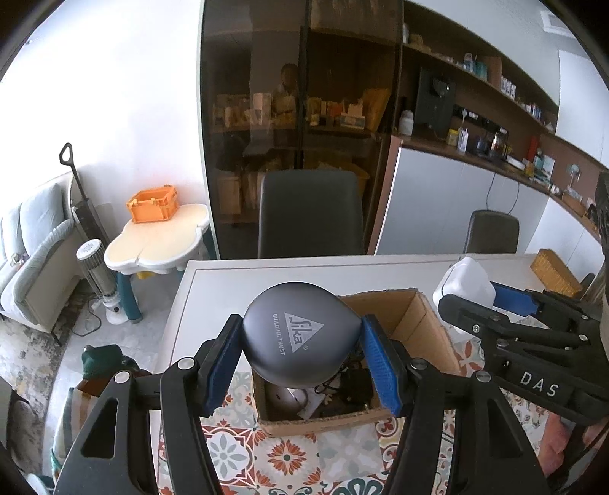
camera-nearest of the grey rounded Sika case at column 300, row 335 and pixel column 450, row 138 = The grey rounded Sika case at column 300, row 335.
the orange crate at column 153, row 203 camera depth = 1083 mm.
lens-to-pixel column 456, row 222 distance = 1076 mm.
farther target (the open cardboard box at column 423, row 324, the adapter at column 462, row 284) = The open cardboard box.
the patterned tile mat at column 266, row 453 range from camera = 242 mm.
